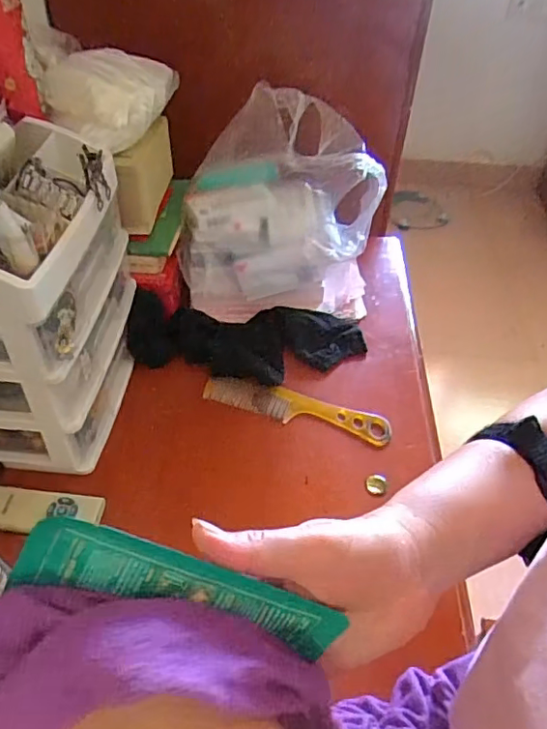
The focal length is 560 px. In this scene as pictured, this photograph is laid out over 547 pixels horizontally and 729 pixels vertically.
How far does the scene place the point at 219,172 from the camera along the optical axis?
2.329 feet

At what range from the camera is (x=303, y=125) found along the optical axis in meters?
0.677

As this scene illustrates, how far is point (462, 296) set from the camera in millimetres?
2191

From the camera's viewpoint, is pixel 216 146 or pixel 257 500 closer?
pixel 257 500

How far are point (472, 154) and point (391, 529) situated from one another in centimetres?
252.3

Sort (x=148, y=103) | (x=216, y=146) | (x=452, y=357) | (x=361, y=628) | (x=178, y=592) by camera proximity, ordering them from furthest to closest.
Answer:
1. (x=452, y=357)
2. (x=216, y=146)
3. (x=148, y=103)
4. (x=361, y=628)
5. (x=178, y=592)

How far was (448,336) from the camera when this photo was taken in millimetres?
2118

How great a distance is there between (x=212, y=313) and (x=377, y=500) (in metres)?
0.311

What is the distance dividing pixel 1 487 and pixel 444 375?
178.1 centimetres

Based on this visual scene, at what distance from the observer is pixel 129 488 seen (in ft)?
1.808

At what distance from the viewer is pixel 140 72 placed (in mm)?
627

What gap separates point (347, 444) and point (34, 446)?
1.055 feet

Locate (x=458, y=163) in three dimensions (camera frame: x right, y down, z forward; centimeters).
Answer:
(77.1, -83.7, 237.6)

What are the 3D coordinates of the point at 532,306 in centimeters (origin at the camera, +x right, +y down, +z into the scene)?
(94.6, -21.4, 209.5)

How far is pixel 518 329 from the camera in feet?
6.855

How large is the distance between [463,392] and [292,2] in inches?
65.32

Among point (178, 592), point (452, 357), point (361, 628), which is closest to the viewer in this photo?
point (178, 592)

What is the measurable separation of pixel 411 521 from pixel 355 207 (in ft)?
1.310

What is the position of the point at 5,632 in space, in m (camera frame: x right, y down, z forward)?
(-0.106, 0.106, 0.216)

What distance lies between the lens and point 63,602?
8.67 inches

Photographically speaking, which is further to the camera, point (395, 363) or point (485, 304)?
point (485, 304)

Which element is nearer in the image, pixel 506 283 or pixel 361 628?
pixel 361 628

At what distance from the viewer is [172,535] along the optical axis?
526 mm
